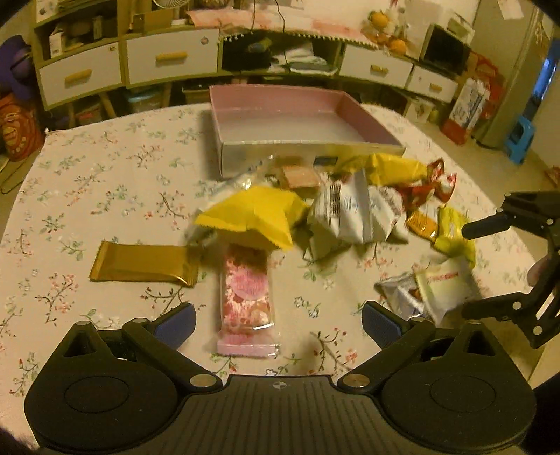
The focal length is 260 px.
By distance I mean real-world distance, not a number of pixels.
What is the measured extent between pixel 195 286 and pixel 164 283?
2.7cm

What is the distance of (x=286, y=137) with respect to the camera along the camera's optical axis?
36.2cm

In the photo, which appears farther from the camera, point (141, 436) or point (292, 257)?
point (292, 257)

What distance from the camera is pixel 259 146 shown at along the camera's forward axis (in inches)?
10.36

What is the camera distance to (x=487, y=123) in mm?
1347

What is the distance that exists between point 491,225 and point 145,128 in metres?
0.474

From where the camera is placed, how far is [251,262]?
0.657 feet

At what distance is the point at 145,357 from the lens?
0.236 feet

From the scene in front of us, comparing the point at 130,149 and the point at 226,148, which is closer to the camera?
the point at 226,148

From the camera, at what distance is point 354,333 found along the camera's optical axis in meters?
0.197

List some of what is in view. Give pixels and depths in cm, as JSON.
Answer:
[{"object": "floral tablecloth", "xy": [105, 182], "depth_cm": 26.4}]

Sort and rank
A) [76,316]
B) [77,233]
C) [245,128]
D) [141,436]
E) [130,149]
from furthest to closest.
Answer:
[245,128], [130,149], [77,233], [76,316], [141,436]

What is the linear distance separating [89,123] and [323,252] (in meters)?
1.172

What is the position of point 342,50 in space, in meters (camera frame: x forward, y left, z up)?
(0.932, -0.282, 0.874)

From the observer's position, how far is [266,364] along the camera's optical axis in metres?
0.174

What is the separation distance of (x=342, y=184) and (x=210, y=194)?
0.140 m

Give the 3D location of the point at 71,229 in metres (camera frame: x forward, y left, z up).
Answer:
(0.216, 0.227, 0.014)

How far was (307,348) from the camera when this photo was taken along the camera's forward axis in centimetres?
18.6
